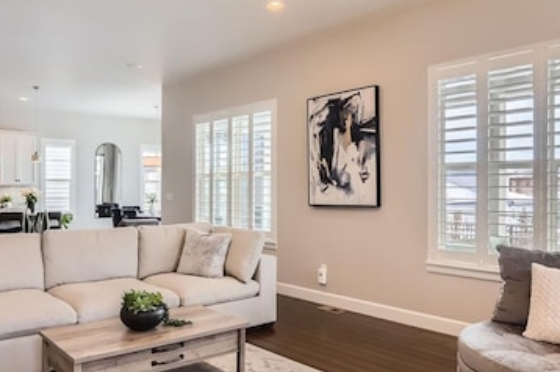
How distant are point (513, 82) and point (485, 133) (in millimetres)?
434

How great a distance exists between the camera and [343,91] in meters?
5.02

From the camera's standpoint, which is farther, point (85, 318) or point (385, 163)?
point (385, 163)

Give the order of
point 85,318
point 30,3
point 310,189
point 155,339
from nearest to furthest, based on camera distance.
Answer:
point 155,339, point 85,318, point 30,3, point 310,189

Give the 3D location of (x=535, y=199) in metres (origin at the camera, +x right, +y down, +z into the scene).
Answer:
(1.91, 0.10, 3.81)

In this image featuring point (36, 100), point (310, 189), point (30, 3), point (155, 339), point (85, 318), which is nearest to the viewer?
point (155, 339)

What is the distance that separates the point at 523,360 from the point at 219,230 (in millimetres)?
2873

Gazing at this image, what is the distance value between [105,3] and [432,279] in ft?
12.6

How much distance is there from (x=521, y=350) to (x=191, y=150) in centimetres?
528

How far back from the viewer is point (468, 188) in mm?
4171

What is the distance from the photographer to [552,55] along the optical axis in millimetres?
3745

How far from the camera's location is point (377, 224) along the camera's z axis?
474 cm

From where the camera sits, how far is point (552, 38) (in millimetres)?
3742

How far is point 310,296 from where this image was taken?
529 cm

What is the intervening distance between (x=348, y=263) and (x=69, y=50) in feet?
13.6

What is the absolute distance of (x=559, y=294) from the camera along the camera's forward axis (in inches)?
108

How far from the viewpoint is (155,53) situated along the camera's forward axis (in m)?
5.79

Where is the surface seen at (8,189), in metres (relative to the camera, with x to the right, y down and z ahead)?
(-5.46, 0.08, 8.99)

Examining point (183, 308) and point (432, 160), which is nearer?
point (183, 308)

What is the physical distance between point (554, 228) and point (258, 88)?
139 inches

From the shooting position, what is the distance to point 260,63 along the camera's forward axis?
19.4 ft

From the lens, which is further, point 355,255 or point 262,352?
point 355,255

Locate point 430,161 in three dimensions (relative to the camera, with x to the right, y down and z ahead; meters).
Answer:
(1.31, -0.21, 4.37)
